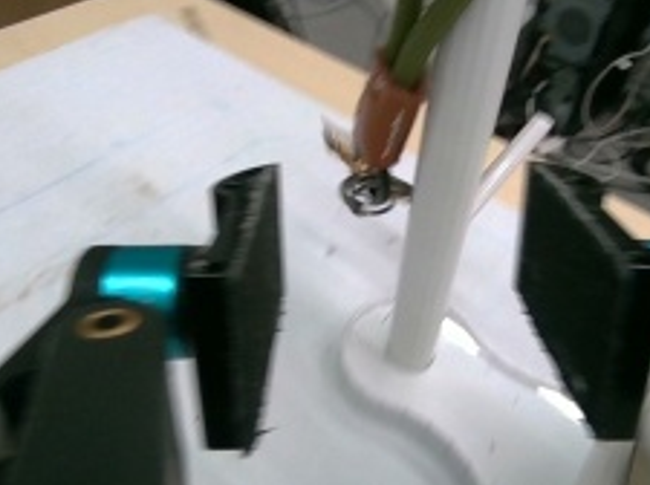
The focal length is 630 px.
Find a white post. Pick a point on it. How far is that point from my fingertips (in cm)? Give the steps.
Where the fingertips would meet: at (401, 286), depth ≈ 11.2 cm
White post: at (472, 56), depth ≈ 16.1 cm
Ahead = object depth - fingertip depth = 16.1 - 11.2 = 4.9 cm
Right of the fingertips ≈ 2.2 cm
Down from the fingertips ≈ -5.6 cm
Total distance = √(ahead² + right² + down²) = √(4.9² + 2.2² + (-5.6)²) = 7.8 cm
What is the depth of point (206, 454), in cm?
23.9
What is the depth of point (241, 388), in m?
0.09
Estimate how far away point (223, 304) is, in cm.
8.4
